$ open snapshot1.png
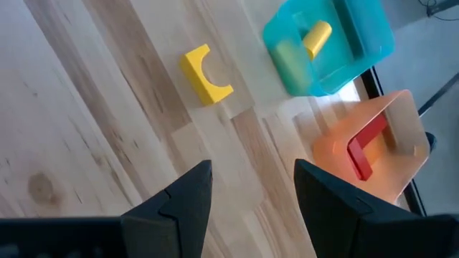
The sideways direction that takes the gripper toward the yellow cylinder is right.
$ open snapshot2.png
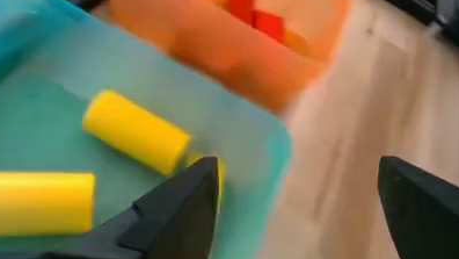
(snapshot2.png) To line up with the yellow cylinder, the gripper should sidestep left.
